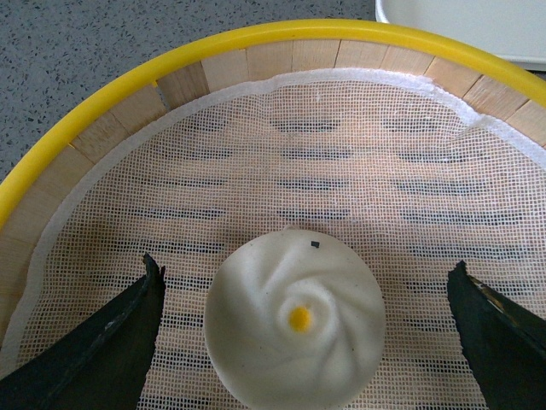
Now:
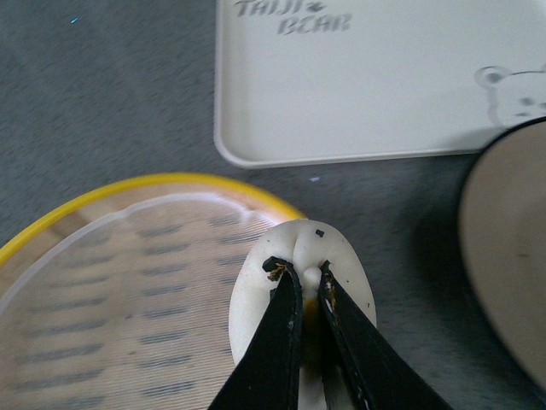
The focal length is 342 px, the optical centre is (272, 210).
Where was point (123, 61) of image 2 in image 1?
out of view
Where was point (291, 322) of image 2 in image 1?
on the gripper
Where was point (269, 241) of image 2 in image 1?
moved
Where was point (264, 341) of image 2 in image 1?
on the gripper
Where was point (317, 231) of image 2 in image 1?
moved
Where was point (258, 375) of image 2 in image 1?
on the gripper
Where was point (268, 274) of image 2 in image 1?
moved
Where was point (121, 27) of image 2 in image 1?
out of view
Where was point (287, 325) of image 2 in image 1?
on the gripper
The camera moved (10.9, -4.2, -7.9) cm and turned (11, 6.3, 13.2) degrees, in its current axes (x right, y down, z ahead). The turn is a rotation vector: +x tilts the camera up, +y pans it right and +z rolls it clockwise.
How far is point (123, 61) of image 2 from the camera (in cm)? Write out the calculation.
Same point in image 1: out of view, so can't triangulate
Depth ≈ 34.3 cm
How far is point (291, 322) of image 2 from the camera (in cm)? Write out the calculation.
Same point in image 1: it moves with the camera, so can't triangulate
Depth ≈ 7.5 cm
